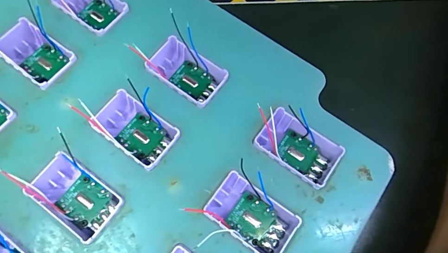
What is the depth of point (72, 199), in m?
0.112
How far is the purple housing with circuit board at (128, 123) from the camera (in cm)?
12.6
